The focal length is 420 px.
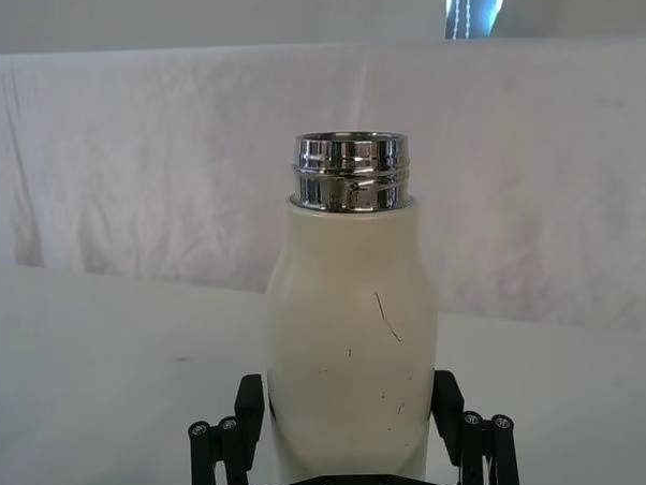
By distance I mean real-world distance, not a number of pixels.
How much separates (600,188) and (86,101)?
68.9cm

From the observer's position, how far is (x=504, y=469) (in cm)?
13.6

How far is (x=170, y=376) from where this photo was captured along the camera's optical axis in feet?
1.279

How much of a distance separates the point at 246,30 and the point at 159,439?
71.7 centimetres

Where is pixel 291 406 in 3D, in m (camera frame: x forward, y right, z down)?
(0.149, -0.011, 0.058)

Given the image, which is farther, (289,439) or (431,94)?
(431,94)

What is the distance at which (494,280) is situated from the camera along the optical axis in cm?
53.4

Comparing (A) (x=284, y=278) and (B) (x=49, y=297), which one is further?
(B) (x=49, y=297)

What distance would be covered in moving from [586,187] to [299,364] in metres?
0.469

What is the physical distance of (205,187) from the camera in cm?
60.5

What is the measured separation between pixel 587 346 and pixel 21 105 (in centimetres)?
82.7

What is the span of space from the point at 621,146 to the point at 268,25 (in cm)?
60.4

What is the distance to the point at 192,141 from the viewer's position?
1.933ft

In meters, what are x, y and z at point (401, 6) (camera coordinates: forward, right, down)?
(0.699, 0.131, -0.390)

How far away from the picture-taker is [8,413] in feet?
1.128

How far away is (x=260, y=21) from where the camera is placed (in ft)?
2.538

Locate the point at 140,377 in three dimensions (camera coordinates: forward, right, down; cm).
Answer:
(38.8, -16.9, 12.4)

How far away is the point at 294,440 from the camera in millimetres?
152

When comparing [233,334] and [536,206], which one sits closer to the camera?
[233,334]

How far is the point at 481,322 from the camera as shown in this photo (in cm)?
48.6

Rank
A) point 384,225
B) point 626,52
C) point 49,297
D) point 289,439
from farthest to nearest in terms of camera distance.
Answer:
point 49,297 > point 626,52 > point 289,439 > point 384,225

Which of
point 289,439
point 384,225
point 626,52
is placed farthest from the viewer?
point 626,52

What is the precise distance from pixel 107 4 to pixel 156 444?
34.42 inches
